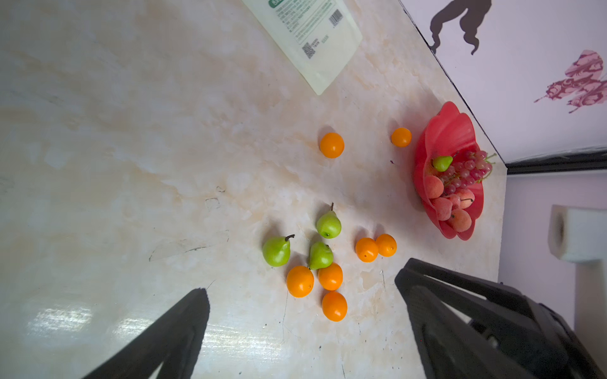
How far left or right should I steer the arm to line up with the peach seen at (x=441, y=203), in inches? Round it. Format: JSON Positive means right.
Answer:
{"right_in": 10}
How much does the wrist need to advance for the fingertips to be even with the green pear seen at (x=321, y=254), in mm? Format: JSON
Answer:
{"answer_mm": 132}
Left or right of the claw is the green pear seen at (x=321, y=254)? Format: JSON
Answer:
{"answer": "right"}
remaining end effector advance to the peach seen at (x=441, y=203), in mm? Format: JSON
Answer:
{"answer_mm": 270}
